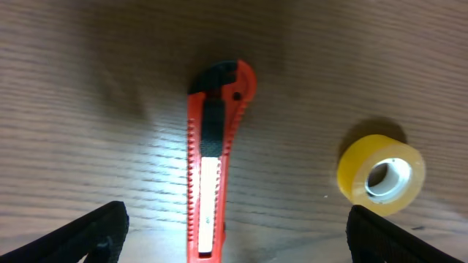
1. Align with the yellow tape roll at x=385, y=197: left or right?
Right.
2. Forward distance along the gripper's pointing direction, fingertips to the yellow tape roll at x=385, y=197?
~0.058 m.
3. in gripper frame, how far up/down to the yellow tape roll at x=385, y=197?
0.042 m down.
